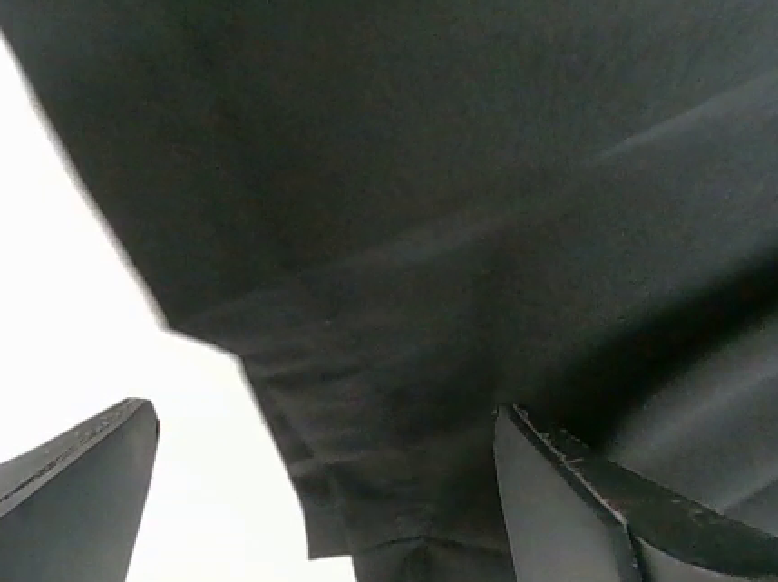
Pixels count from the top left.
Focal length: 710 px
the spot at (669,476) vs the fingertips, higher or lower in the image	Lower.
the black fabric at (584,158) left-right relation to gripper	Right.
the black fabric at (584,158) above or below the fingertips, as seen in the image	Above.
